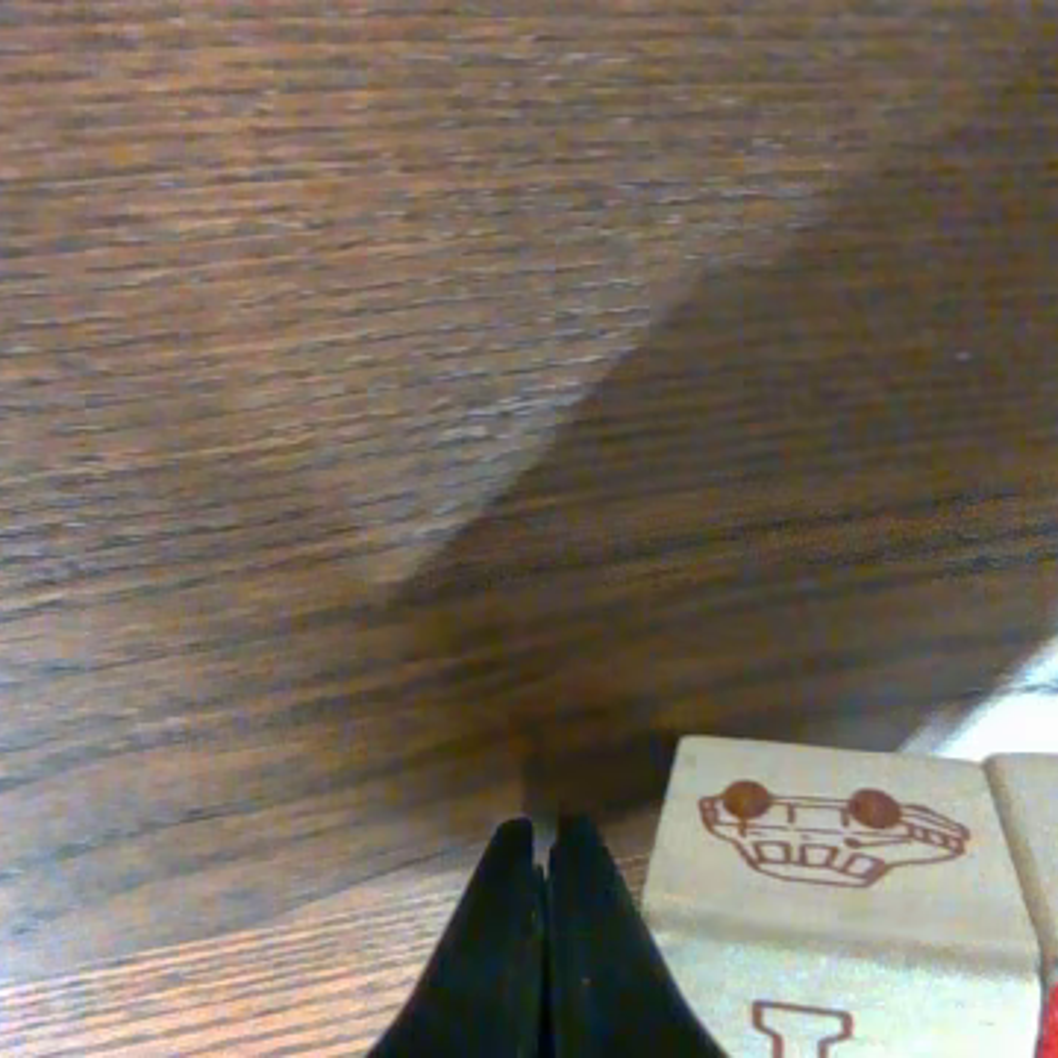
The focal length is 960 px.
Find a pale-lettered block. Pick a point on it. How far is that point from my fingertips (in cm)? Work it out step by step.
Where the fingertips would meet: at (549, 869), depth: about 9.5 cm
Pale-lettered block: at (833, 906), depth: about 7.8 cm
Ahead = object depth - fingertip depth = 7.8 - 9.5 = -1.7 cm
Right of the fingertips: about 2.4 cm
Down from the fingertips: about -0.3 cm
Distance = sqrt(ahead^2 + right^2 + down^2) = sqrt((-1.7)^2 + 2.4^2 + (-0.3)^2) = 3.0 cm
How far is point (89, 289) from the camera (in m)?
0.078
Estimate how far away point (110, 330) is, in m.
0.080
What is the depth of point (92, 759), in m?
0.088
